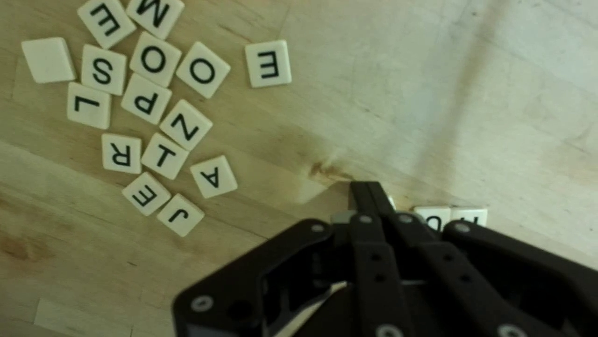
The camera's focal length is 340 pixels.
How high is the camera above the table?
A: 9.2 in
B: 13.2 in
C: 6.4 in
C: 6.4 in
